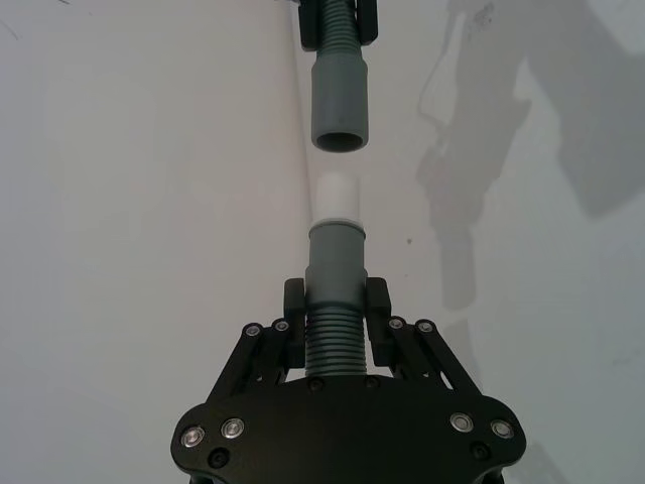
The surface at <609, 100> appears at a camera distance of 0.201 metres.
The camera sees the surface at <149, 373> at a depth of 0.358 metres.
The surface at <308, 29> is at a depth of 0.174 metres.
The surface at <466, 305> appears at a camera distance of 0.241 metres.
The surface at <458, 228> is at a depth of 0.259 metres.
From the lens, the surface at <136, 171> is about 0.421 metres away.
